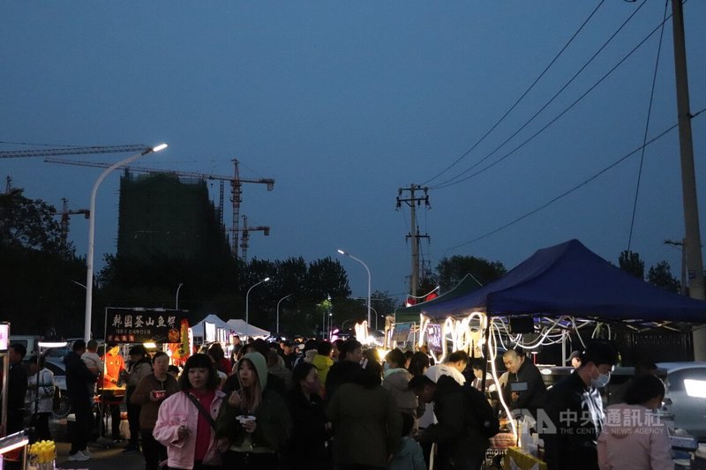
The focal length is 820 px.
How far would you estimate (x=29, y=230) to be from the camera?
48781 mm

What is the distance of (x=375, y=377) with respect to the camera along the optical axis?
6.95 metres

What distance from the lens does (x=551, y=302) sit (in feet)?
32.8

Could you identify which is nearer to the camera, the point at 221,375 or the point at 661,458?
the point at 661,458

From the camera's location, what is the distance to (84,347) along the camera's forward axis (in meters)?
14.0

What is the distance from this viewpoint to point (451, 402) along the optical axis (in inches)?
308

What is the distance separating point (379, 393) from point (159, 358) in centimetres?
435

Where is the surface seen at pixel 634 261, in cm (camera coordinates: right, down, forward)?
(2465, 232, 7231)

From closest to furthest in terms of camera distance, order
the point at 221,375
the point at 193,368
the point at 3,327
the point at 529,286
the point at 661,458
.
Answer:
the point at 661,458, the point at 193,368, the point at 3,327, the point at 529,286, the point at 221,375

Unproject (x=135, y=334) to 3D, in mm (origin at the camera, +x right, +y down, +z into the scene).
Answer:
(-4794, 2198, 18172)

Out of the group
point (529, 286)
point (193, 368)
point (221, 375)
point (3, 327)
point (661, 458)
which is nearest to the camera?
point (661, 458)

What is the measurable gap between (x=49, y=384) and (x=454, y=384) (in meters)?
8.84

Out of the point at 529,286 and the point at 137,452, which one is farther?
the point at 137,452

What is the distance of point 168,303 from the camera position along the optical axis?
77.4m

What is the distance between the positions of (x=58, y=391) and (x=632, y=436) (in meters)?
16.4

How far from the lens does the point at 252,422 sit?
611cm

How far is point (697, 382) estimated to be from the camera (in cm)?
1327

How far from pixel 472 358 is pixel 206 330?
12.8 m

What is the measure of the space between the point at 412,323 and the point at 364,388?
18.4m

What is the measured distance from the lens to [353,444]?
22.5ft

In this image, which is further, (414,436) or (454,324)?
(454,324)

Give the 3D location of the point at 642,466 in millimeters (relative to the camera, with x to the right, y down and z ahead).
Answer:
(1902, 1517, 5410)

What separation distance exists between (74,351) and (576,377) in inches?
378
